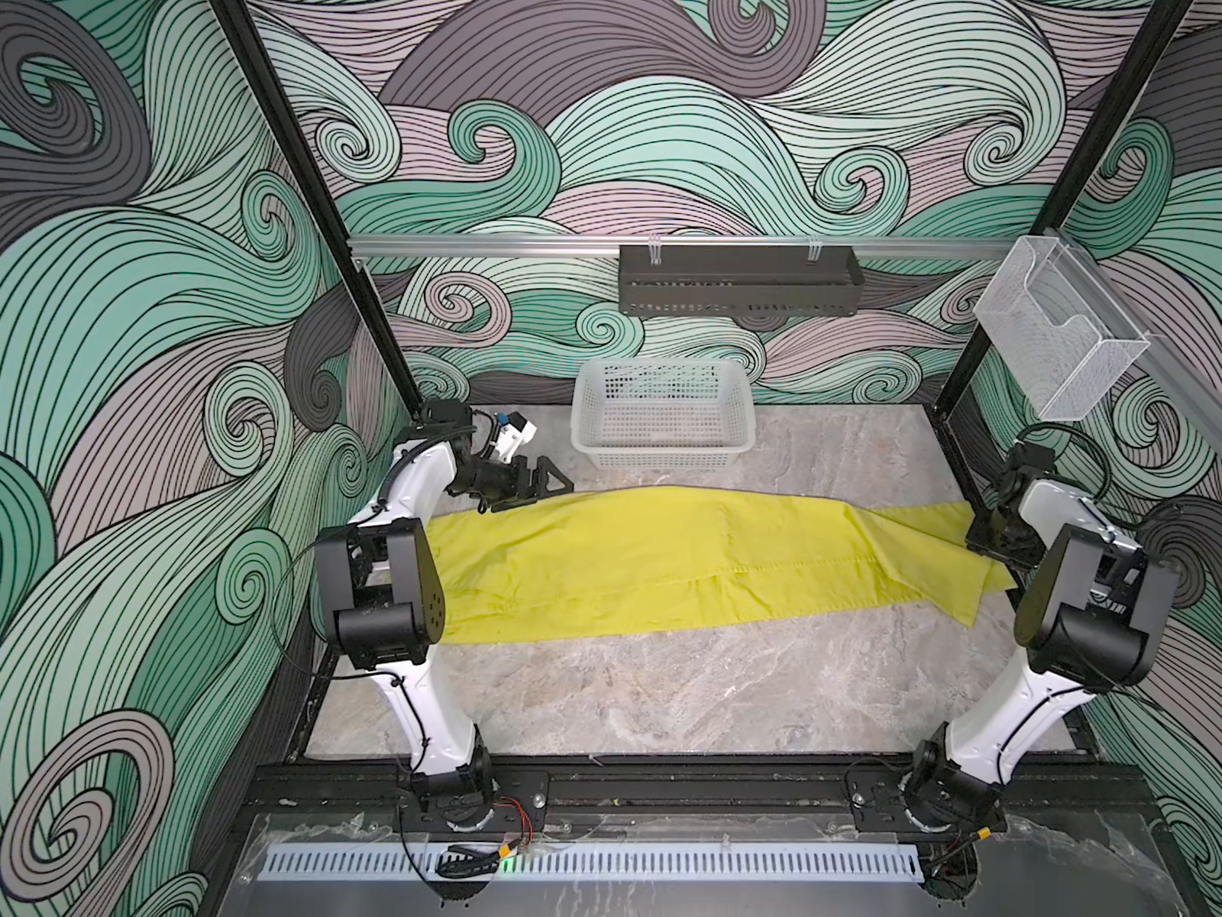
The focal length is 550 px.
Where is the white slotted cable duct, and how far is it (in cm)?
(281, 863), 71.1 cm
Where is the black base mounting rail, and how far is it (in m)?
(279, 794), 0.757 m
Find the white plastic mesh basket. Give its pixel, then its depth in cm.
(632, 415), 121.4 cm
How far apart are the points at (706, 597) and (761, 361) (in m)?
0.53
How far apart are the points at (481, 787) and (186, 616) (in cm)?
40.8
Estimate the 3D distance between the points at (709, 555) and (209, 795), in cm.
75.7
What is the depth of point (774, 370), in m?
1.21
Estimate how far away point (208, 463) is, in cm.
69.8
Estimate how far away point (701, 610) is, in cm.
92.6
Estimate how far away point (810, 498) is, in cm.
108.5
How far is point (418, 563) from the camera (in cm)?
50.9
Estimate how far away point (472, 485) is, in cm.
79.5
